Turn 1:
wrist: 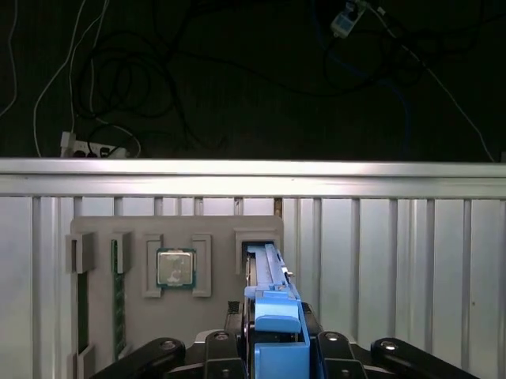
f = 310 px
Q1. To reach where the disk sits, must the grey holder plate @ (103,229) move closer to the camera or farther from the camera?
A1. closer

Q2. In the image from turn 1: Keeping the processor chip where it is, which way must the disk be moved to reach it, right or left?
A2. left

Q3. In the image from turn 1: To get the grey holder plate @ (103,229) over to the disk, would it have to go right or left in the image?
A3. right

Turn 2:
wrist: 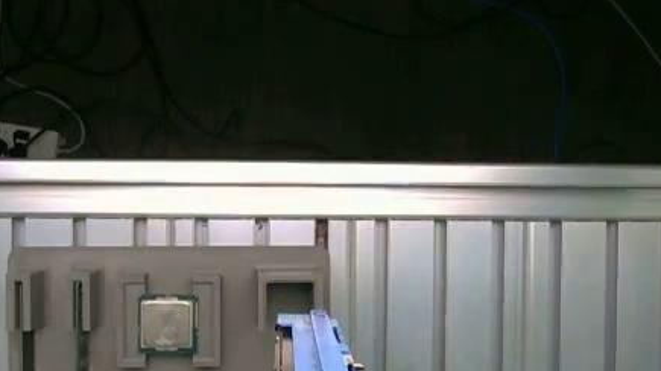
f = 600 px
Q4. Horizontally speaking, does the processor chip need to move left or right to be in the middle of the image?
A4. right

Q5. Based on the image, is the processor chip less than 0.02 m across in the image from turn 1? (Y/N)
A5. N

